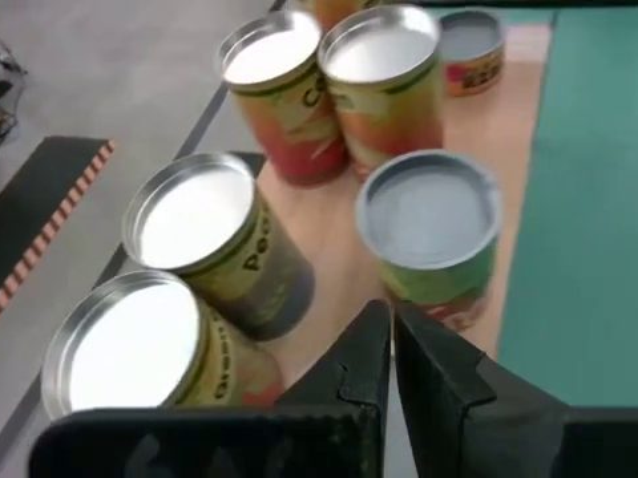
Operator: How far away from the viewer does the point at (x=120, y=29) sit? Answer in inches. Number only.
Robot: 107
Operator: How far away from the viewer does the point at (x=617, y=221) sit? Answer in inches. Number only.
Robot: 15
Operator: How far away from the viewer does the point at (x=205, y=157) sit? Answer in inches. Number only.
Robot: 9
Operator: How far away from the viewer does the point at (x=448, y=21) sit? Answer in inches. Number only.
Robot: 13
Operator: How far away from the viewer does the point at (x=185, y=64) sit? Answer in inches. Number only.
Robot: 91
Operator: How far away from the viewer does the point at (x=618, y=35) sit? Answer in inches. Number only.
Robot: 20
